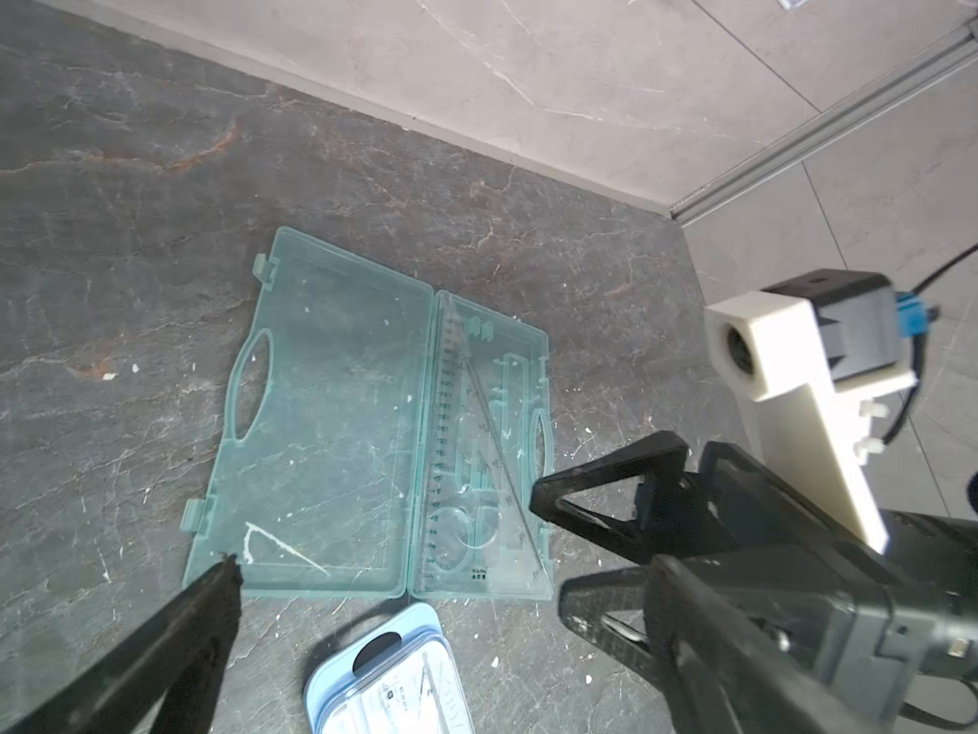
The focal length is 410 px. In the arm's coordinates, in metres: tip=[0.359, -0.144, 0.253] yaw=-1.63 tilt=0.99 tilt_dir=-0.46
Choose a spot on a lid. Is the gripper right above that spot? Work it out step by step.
Lid: pixel (307, 504)
Going straight down, the gripper lands at: (268, 559)
Gap right in the picture ≈ 0.021 m
Gap up in the picture ≈ 0.034 m
Picture right, in the arm's axes = (cos(yaw), sin(yaw)) = (cos(-1.63), sin(-1.63)) = (-0.059, -0.998)
Picture up, in the arm's axes = (-sin(yaw), cos(yaw)) = (0.998, -0.059)
Move = gap right × picture right + gap up × picture up = 0.021 × (-0.059, -0.998) + 0.034 × (0.998, -0.059) = (0.033, -0.023) m
New position = tip + move = (0.359, -0.144) + (0.033, -0.023) = (0.392, -0.167) m
Distance to move = √(0.033² + (-0.023)²) = 0.040 m
Lined up (within 0.02 m)? 0.040 ≥ 0.02, so no
